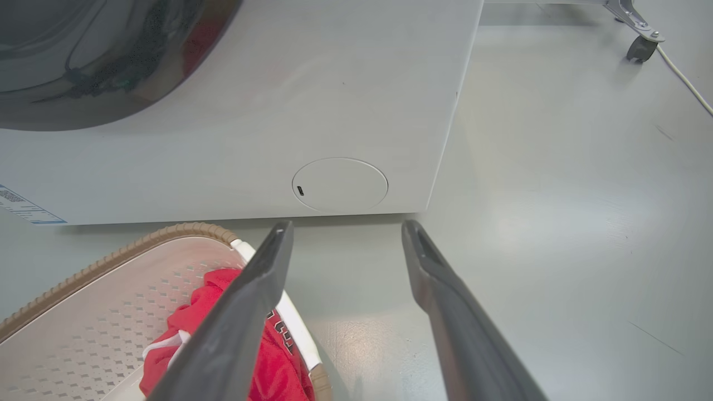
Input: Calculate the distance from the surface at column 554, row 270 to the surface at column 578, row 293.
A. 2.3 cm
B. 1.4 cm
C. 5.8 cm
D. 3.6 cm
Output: D.
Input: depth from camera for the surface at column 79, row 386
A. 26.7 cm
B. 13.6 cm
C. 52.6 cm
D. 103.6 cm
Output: A.
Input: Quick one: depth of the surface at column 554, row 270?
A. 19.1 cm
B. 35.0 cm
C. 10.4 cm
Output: B.
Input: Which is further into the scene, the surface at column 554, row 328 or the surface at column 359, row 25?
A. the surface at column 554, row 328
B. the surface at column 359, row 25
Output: A.
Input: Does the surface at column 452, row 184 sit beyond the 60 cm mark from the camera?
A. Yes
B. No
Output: B.
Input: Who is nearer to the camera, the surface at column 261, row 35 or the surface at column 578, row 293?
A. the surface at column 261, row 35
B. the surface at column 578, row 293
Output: A.
